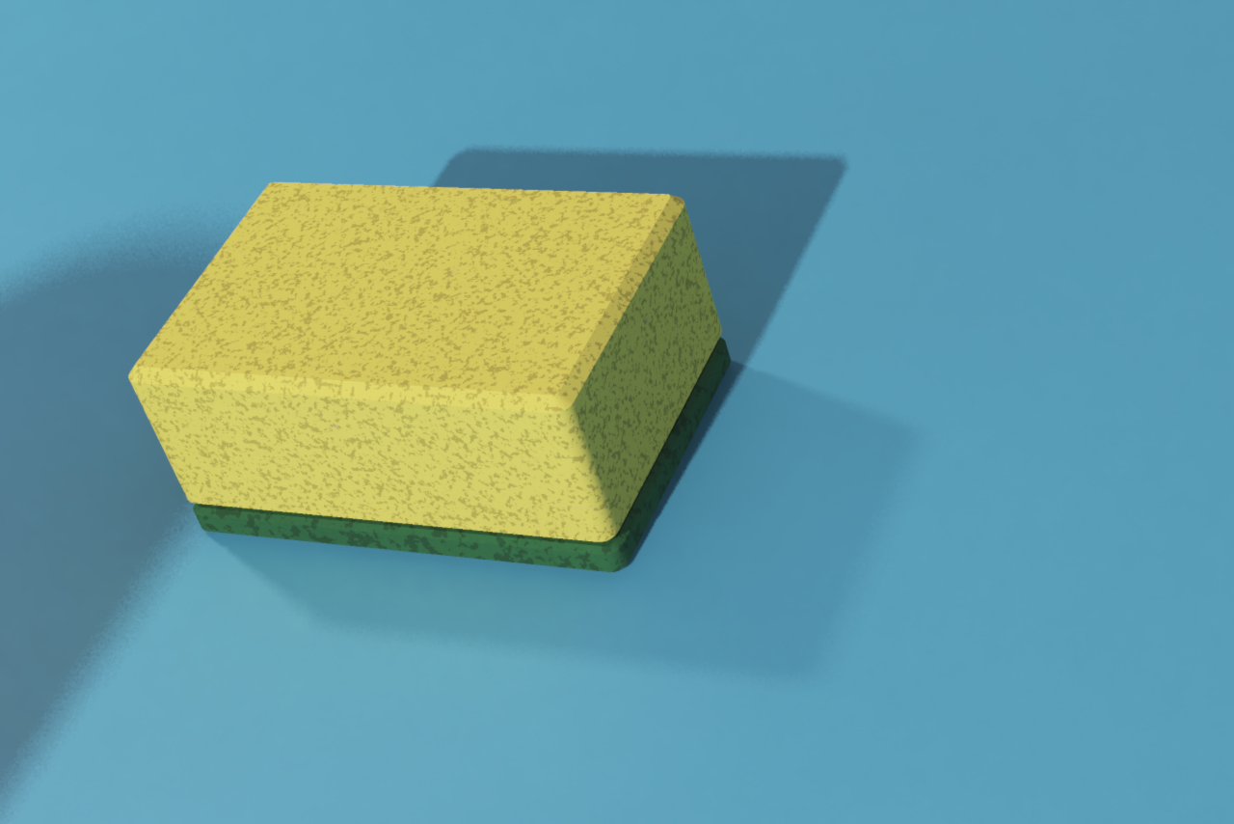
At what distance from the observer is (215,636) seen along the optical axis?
0.44 meters

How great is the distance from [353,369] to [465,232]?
37 millimetres

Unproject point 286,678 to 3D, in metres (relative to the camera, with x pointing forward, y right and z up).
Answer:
(0.430, -0.055, -0.044)

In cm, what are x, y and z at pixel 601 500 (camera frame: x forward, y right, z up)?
(41.8, -0.3, -1.4)

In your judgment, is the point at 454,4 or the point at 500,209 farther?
the point at 454,4

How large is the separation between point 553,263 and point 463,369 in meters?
0.03

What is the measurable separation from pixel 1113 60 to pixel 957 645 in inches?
6.10

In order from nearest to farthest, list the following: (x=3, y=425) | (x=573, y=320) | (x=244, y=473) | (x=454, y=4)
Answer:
1. (x=573, y=320)
2. (x=244, y=473)
3. (x=3, y=425)
4. (x=454, y=4)

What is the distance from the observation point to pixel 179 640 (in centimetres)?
44.4

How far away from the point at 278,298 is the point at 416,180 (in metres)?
0.09

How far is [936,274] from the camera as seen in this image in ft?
1.53

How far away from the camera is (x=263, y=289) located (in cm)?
44.8

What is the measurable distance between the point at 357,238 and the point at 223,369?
36 mm

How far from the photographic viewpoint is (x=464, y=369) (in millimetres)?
417

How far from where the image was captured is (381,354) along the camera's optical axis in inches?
16.75

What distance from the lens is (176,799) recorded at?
41.5 centimetres

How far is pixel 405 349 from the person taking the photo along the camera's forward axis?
0.42 meters

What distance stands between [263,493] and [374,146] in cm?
12.2

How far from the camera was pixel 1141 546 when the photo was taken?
403mm

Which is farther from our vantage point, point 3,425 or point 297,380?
point 3,425

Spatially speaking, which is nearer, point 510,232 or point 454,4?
point 510,232

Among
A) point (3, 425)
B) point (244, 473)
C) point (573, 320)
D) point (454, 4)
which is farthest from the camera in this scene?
point (454, 4)

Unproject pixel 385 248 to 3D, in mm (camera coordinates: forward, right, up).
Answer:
(448, -40, 28)
